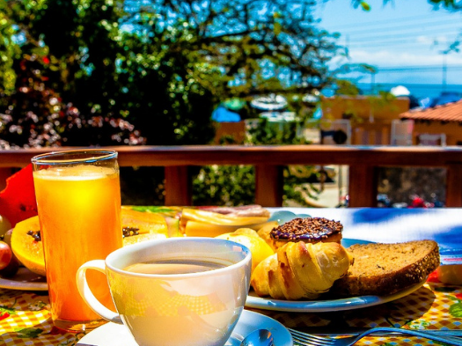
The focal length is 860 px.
In camera coordinates, the sliced bread near (387,268) has a depth of 712 mm.
Of the surface at (167,322) and the glass of orange juice near (77,227), the more remote from the camera is the glass of orange juice near (77,227).
The real-world distance between the butter knife near (433,332) and the surface at (154,342) is approximately 208 mm.
The metal fork near (414,333) appears at a camera distance of 617 mm.
Between the surface at (106,192) and the white coffee cup near (175,298), the one that lies farther from the camera is the surface at (106,192).
